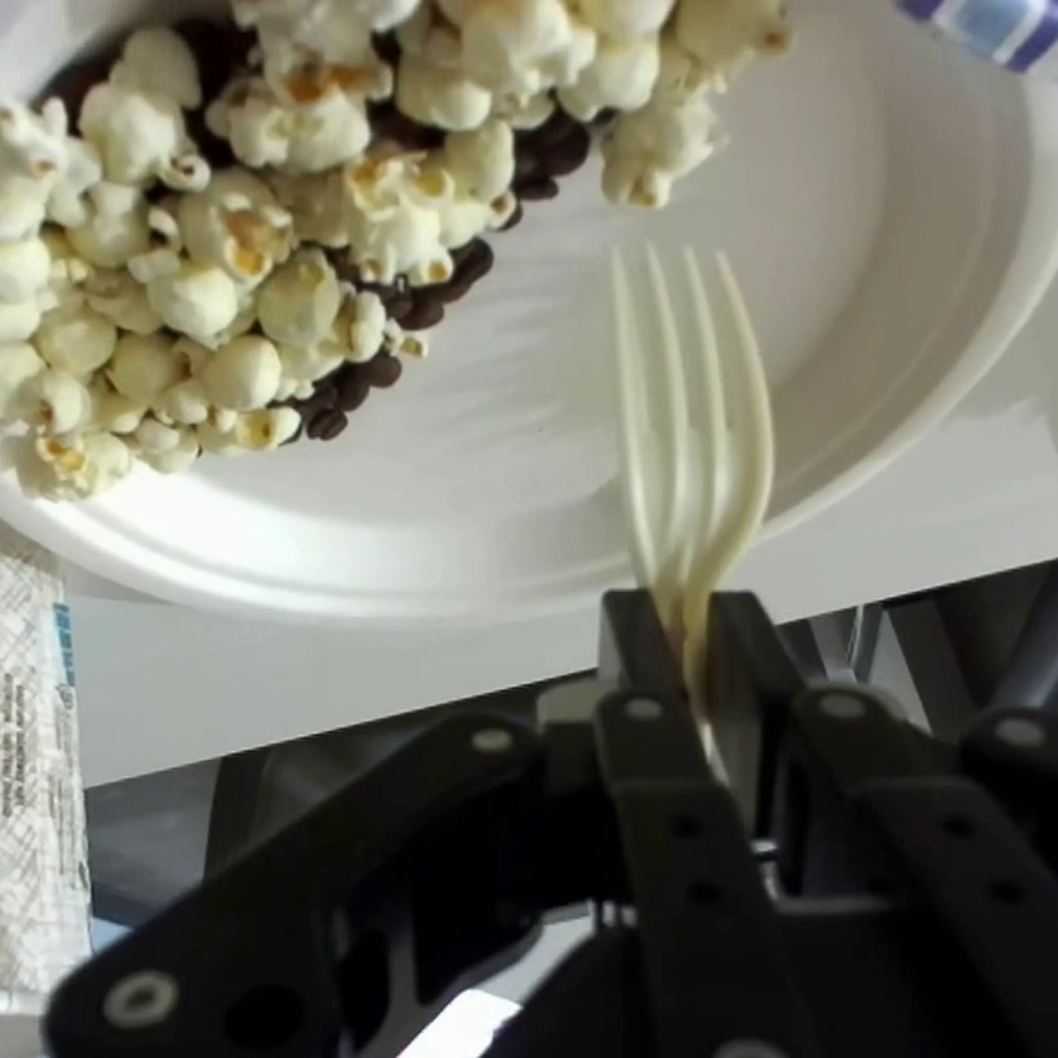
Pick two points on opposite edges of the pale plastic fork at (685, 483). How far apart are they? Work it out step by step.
Physical size ~ 2.4 cm
Edge pixels: (621, 486), (772, 479)
Apparent size = sqrt((772 - 621)**2 + (486 - 479)**2) = 151 px
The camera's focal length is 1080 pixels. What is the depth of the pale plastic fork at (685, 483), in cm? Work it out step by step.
Depth = focal length * physical size / apparent size = 1080 * 2.4 / 151 = 17.2 cm
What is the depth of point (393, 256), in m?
0.16
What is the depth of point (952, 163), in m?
0.19
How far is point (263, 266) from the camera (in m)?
0.17
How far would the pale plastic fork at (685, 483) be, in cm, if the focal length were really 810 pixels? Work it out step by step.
Depth = focal length * physical size / apparent size = 810 * 2.4 / 151 = 12.9 cm
